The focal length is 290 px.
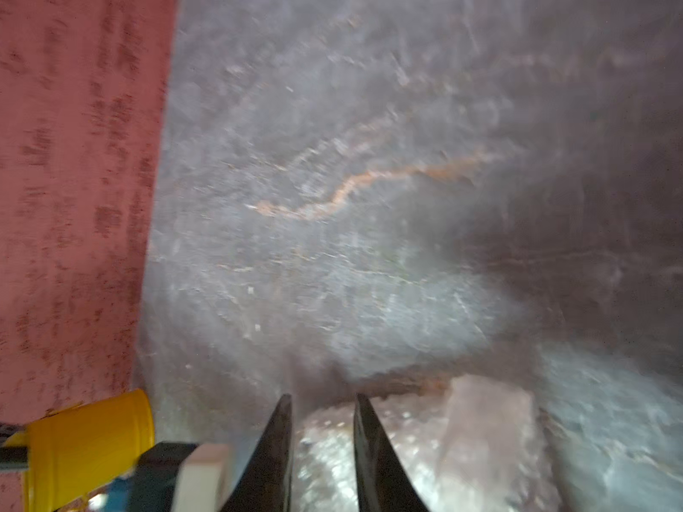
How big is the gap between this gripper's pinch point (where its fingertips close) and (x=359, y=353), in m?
0.085

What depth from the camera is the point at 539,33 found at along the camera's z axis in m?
0.127

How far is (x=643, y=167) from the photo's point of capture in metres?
0.110

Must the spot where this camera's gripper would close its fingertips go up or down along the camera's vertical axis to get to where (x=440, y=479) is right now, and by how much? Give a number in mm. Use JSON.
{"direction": "down", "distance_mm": 37}

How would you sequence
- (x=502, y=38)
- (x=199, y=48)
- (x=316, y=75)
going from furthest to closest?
(x=199, y=48), (x=316, y=75), (x=502, y=38)

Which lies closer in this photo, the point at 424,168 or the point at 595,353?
the point at 595,353

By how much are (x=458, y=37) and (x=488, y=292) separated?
11.7 centimetres

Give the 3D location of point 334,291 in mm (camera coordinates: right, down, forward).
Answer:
(-6, 22, 190)

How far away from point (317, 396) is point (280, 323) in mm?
56

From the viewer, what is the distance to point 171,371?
1.101ft

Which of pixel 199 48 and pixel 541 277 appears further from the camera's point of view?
pixel 199 48

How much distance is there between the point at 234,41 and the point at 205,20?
0.244 feet

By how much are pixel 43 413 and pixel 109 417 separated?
0.516 feet

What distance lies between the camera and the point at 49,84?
29.8 cm

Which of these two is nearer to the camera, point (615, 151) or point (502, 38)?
point (615, 151)

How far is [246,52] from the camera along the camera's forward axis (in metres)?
0.250

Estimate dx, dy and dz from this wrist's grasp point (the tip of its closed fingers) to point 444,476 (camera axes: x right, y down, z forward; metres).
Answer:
(0.049, 0.035, 0.027)

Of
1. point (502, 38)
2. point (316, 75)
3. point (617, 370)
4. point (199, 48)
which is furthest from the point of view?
point (199, 48)

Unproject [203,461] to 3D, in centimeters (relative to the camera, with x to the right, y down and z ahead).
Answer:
(-7.4, 10.3, 14.9)

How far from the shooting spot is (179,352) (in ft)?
1.056

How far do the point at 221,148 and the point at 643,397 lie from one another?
0.314 meters

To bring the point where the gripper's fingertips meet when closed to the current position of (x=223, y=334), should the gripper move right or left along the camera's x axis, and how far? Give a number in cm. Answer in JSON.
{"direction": "left", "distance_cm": 10.7}

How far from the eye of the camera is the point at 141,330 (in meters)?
0.394

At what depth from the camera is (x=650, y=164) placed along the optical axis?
109 mm

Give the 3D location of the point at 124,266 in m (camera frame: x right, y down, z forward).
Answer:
(-0.337, 0.015, 0.419)

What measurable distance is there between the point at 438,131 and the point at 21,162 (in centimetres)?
44.4

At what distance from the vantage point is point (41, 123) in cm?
30.2
